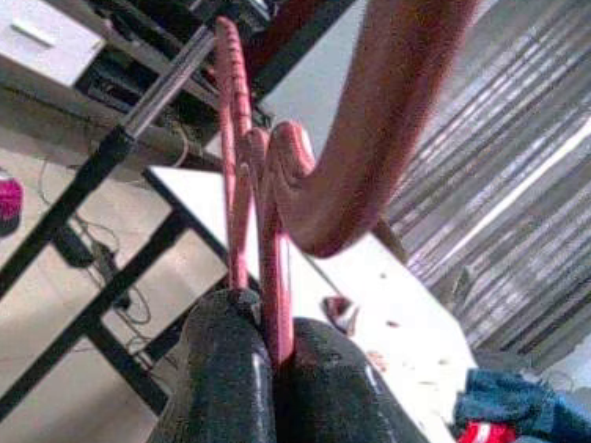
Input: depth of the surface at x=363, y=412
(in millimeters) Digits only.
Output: 67
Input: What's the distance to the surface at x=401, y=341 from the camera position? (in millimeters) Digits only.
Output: 816
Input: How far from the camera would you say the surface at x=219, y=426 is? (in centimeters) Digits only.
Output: 6.2
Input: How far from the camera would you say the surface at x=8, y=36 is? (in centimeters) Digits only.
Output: 163.8
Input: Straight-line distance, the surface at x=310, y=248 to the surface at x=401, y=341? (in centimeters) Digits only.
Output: 77.7
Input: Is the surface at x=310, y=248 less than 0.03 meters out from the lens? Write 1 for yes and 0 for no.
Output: 0
